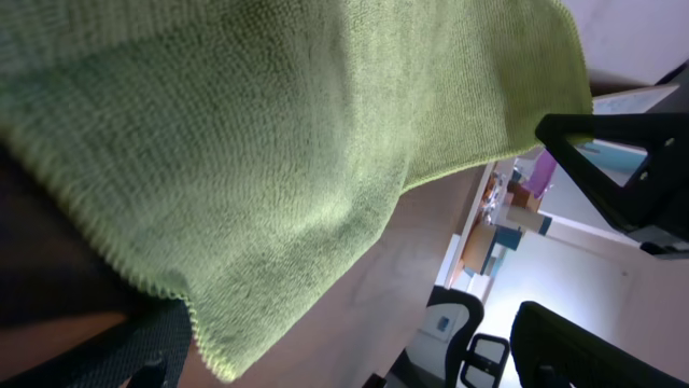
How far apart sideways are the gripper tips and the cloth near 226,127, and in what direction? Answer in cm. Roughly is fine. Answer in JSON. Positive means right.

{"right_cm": -3}

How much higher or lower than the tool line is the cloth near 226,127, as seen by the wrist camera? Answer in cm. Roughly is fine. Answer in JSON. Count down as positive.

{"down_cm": -5}

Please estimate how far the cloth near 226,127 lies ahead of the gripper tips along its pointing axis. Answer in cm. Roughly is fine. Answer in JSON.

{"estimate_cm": 2}

